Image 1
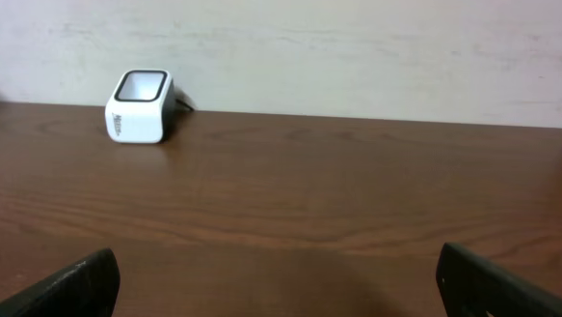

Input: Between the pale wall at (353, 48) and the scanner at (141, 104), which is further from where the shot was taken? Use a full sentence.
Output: Between the scanner at (141, 104) and the pale wall at (353, 48), the object deeper in the scene is the pale wall.
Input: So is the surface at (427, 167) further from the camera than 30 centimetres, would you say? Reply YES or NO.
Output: YES
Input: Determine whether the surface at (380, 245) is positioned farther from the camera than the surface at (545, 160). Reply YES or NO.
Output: NO
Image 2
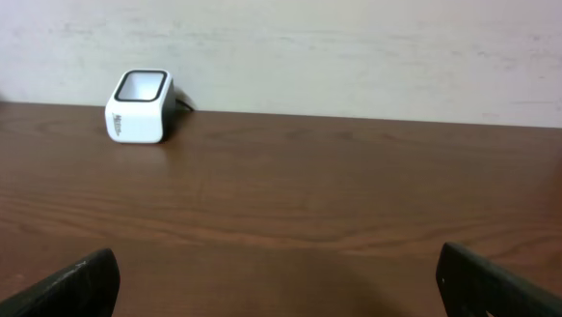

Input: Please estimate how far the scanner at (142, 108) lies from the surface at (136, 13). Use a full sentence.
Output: A straight line from the scanner at (142, 108) to the surface at (136, 13) would be 19.0 centimetres long.
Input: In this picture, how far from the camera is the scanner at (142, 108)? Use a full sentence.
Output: The image puts the scanner at (142, 108) at a depth of 46.7 centimetres.
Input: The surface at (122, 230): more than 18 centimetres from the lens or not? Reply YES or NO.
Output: YES
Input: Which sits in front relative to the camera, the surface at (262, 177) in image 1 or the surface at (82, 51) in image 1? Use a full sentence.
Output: Looking at the surface at (262, 177) in image 1 and the surface at (82, 51) in image 1, the camera sits closer to the surface at (262, 177) in image 1.
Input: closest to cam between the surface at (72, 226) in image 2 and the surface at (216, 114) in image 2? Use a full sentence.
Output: Comparing the surface at (72, 226) in image 2 with the surface at (216, 114) in image 2, the nearer to the camera is the surface at (72, 226) in image 2.
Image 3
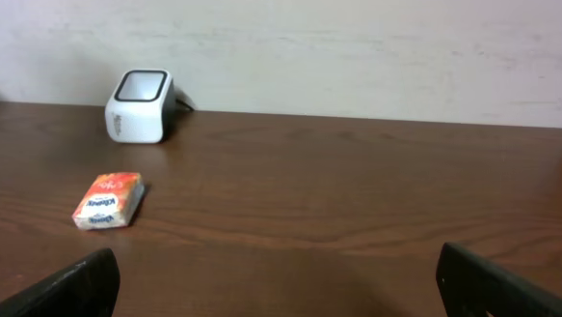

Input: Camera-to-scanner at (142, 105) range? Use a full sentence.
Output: From the lens, the scanner at (142, 105) is about 46.9 centimetres away.
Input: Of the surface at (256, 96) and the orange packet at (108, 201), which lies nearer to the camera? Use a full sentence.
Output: Comparing the surface at (256, 96) and the orange packet at (108, 201), the smaller distance from the camera belongs to the orange packet at (108, 201).
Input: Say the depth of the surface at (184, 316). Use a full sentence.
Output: Along the camera's viewing axis, the surface at (184, 316) is 25.0 centimetres out.
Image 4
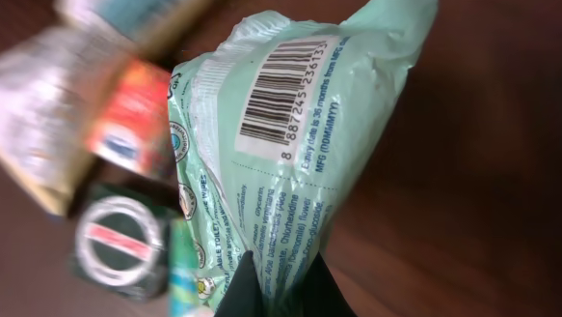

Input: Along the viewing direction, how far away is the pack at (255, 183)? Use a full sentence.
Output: Seen from the camera, the pack at (255, 183) lies at a depth of 7.4 centimetres.
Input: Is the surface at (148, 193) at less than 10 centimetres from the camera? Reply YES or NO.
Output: NO
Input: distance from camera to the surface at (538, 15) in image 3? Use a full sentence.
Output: In camera coordinates, the surface at (538, 15) in image 3 has a depth of 50.7 centimetres.
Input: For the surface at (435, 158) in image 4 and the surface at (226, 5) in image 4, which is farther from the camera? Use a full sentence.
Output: For the surface at (435, 158) in image 4 versus the surface at (226, 5) in image 4, the deeper object is the surface at (226, 5) in image 4.
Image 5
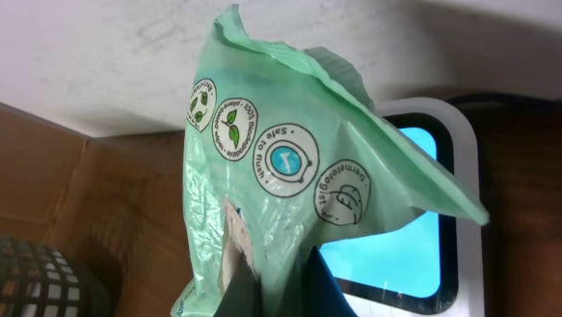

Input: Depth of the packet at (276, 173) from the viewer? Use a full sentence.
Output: Measured from the camera, the packet at (276, 173) is 7.6 centimetres away.
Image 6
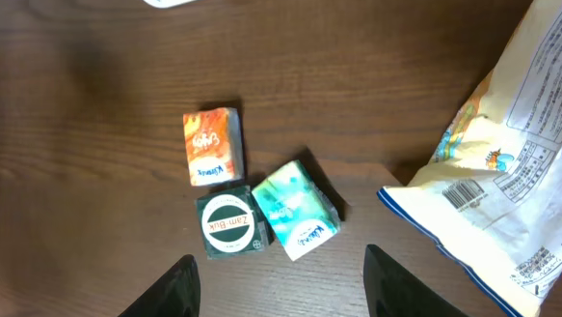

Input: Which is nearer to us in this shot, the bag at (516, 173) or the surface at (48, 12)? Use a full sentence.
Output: When the bag at (516, 173) and the surface at (48, 12) are compared by distance to the camera, the closer is the bag at (516, 173).
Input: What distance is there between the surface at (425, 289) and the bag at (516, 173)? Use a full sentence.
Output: From the surface at (425, 289) to the bag at (516, 173) it is 20.1 centimetres.
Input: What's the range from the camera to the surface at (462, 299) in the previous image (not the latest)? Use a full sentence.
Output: The distance between the lens and the surface at (462, 299) in the previous image (not the latest) is 12.2 centimetres.
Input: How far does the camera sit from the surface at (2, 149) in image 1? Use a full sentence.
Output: Relative to the camera, the surface at (2, 149) in image 1 sits at a depth of 46.4 centimetres.
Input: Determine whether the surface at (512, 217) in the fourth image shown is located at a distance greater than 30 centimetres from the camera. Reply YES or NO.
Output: NO
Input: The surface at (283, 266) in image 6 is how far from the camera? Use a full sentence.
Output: Seen from the camera, the surface at (283, 266) in image 6 lies at a depth of 30.7 centimetres.
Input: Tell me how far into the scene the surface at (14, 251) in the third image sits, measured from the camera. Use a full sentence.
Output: The estimated depth of the surface at (14, 251) in the third image from the camera is 29.8 centimetres.
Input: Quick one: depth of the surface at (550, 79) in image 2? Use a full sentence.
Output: Measured from the camera, the surface at (550, 79) in image 2 is 55.6 centimetres away.
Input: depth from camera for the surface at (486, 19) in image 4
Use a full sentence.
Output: The surface at (486, 19) in image 4 lies at roughly 21.2 centimetres from the camera.
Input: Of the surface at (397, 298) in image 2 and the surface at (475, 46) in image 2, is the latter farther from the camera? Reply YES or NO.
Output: YES
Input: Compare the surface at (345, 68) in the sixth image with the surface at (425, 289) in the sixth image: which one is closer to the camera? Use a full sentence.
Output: Between the surface at (345, 68) in the sixth image and the surface at (425, 289) in the sixth image, the one that comes first in depth is the surface at (425, 289) in the sixth image.
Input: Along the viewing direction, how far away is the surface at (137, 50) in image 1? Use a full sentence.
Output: The surface at (137, 50) in image 1 is at a depth of 56.2 centimetres.
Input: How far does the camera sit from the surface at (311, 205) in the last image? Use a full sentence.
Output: Looking through the camera, the surface at (311, 205) in the last image is about 27.3 centimetres away.
